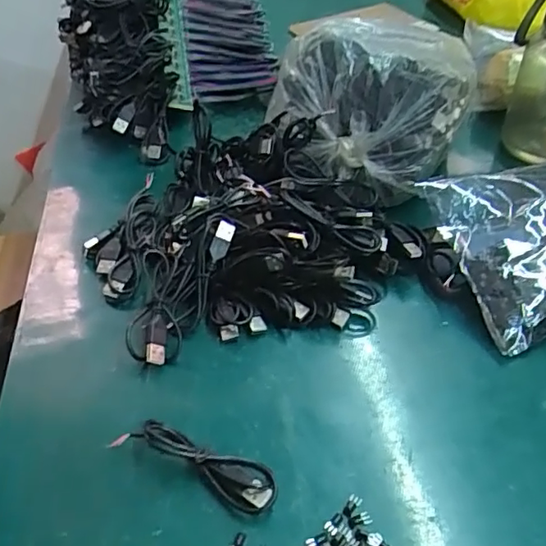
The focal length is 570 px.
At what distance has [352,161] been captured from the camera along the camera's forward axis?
46.2 cm

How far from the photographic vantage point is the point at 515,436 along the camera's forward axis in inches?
13.74

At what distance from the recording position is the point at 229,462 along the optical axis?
326 millimetres

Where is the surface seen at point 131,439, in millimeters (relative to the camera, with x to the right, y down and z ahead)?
(-83, 98, 336)

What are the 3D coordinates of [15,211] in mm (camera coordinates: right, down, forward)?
(-694, -167, 1545)

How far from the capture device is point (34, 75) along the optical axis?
1.22 m

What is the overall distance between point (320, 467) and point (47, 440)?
0.535 feet

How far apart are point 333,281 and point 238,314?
7.1 centimetres

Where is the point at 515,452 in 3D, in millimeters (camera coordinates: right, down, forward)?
(144, 107, 340)

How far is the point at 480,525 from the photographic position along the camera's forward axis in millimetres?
310

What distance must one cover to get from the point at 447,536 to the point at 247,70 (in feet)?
1.67

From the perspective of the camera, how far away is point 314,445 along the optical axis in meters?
0.34

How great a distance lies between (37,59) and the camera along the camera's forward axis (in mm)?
1170

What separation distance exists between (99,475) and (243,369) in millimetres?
112

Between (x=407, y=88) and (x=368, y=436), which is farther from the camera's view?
(x=407, y=88)

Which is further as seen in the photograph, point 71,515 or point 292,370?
point 292,370

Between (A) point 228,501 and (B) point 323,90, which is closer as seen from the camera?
(A) point 228,501

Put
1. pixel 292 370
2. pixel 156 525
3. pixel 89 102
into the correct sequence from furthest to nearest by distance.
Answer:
pixel 89 102, pixel 292 370, pixel 156 525

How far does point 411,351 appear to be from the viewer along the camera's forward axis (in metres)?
0.40

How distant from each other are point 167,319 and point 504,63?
0.44m

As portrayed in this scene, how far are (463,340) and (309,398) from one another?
121 mm

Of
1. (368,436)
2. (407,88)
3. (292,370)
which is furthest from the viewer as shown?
(407,88)

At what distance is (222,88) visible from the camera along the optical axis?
623 millimetres
